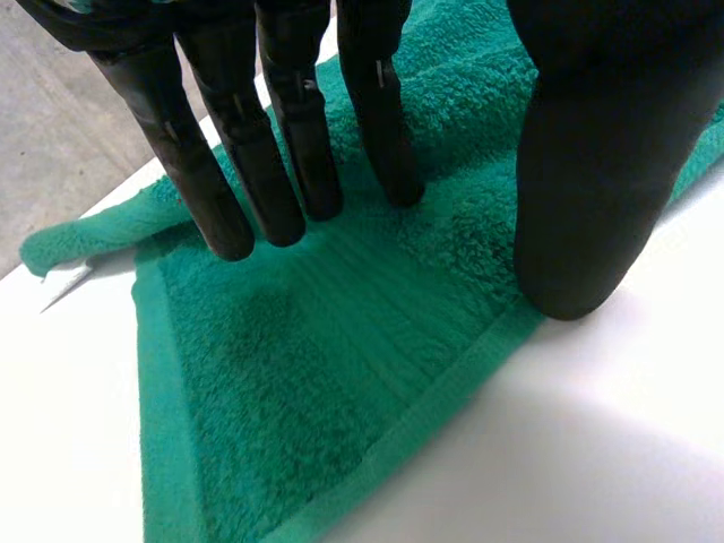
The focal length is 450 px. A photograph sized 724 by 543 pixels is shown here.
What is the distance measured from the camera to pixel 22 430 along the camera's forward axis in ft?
0.61

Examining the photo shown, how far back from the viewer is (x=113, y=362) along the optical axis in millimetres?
192

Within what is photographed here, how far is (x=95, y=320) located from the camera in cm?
23.6

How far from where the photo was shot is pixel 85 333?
0.23 meters

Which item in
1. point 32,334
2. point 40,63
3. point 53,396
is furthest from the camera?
point 40,63

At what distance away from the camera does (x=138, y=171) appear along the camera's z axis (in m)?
0.57

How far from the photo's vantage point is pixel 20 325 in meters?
0.30

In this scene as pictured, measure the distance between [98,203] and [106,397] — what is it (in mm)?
456

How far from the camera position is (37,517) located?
0.462 feet

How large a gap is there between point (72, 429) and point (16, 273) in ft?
1.30

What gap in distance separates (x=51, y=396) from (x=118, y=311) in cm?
4.9

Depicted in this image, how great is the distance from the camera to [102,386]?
182mm

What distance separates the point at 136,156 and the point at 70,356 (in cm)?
43.9

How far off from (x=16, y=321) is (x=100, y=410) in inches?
8.05

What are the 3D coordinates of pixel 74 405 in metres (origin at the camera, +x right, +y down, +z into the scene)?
(-0.120, 0.054, 0.182)

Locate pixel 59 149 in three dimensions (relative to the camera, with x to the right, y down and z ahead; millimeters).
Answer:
(-360, -149, 521)

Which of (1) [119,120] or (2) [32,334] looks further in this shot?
(1) [119,120]

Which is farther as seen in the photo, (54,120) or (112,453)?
(54,120)

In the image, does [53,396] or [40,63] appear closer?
[53,396]

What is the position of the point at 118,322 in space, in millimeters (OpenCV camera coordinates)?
(-122, 24, 220)

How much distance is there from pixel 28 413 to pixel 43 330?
89 millimetres

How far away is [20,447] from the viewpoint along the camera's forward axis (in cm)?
17.7

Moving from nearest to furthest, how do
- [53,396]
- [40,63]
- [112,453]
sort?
[112,453], [53,396], [40,63]
